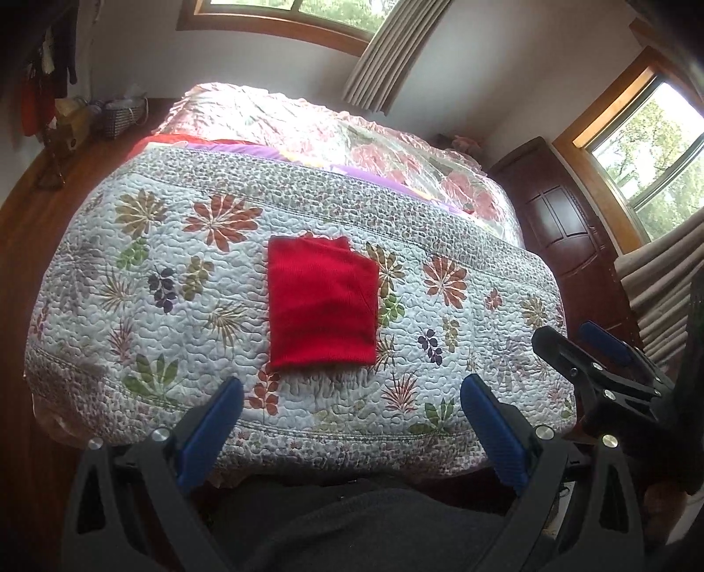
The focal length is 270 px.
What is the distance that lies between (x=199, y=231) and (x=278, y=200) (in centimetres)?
21.0

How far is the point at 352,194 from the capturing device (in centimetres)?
67.7

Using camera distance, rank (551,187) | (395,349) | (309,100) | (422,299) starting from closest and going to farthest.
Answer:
(395,349) → (422,299) → (551,187) → (309,100)

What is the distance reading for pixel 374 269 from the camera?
0.623 m

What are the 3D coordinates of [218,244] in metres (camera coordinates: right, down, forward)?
(-0.282, -0.115, 0.514)

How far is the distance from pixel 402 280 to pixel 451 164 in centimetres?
120.1

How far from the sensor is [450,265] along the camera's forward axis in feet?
2.406

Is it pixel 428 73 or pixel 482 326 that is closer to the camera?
pixel 482 326

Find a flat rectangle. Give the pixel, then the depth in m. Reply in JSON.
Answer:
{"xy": [322, 304], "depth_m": 0.535}

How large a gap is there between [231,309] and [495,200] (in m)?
1.451

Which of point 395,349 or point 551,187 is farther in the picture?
point 551,187

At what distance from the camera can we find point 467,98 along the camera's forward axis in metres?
1.544

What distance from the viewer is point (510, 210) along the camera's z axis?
1317mm

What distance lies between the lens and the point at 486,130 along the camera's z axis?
1817 mm

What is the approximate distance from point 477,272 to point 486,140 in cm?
191.2

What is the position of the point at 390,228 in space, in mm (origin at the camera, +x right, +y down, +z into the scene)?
(101, -186, 687)

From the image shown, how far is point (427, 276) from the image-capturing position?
27.05 inches

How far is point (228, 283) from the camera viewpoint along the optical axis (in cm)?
49.8
